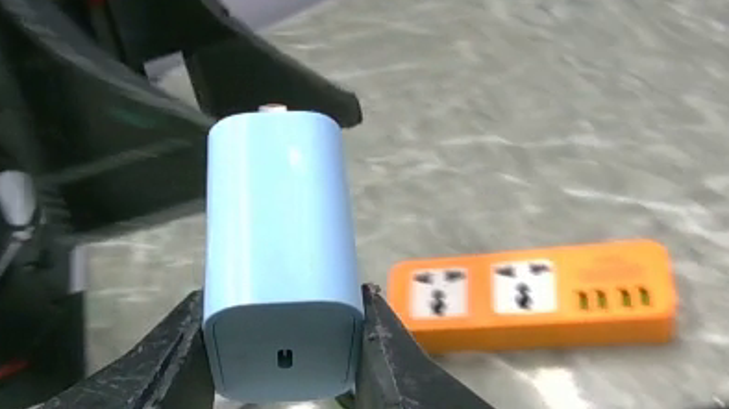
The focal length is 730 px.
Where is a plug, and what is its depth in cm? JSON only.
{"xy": [280, 224], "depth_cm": 12.5}
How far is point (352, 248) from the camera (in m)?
0.129
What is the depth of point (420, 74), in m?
0.598
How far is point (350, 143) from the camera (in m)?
0.581
